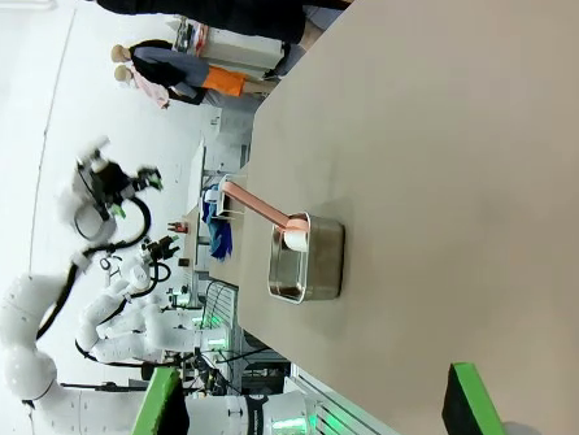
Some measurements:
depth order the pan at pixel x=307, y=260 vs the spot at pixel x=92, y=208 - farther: spot at pixel x=92, y=208
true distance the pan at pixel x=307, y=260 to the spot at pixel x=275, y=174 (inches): 17.0
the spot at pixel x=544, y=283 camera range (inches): 12.0
